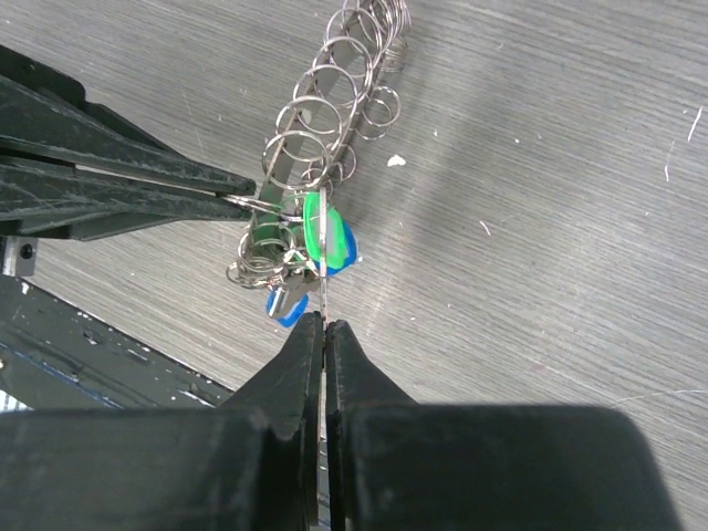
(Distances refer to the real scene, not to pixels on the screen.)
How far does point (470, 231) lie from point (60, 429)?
26.7cm

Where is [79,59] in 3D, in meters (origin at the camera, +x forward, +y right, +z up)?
(0.316, -0.186, 0.140)

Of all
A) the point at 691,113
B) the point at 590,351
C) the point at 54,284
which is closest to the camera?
the point at 691,113

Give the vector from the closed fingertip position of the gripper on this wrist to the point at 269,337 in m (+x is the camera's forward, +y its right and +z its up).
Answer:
(0.176, -0.049, -0.030)

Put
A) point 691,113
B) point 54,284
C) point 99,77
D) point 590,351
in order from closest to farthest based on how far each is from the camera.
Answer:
point 691,113 → point 590,351 → point 99,77 → point 54,284

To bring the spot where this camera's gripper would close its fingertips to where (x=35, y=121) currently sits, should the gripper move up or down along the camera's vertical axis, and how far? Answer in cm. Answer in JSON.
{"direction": "up", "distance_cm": 5.9}

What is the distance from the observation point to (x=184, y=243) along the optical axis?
0.325 meters

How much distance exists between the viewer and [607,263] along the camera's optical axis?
0.270 meters

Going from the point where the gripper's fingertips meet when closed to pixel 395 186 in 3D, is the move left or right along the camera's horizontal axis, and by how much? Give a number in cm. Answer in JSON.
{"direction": "right", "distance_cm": 3.3}

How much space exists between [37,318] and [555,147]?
0.388 meters

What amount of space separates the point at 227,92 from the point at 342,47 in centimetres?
8.0

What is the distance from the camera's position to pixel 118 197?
0.137m

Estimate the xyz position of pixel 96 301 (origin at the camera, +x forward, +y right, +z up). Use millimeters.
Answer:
(350, -193, -27)

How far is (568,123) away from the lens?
0.261m

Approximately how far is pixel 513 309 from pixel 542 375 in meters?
0.044

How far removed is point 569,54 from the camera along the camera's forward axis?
0.255m

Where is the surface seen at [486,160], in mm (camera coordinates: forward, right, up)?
(274, 74, 59)

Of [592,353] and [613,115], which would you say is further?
[592,353]

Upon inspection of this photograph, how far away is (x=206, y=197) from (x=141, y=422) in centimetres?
12.5

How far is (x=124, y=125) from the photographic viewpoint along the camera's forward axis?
173 millimetres

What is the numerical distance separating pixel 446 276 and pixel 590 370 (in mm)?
99

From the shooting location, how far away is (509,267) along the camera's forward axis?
0.924 ft

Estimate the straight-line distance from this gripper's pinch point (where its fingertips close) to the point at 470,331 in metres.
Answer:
0.167

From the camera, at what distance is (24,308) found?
0.365 m

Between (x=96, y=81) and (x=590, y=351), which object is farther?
(x=96, y=81)

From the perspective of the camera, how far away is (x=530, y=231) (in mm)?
276

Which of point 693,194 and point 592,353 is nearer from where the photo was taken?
point 693,194
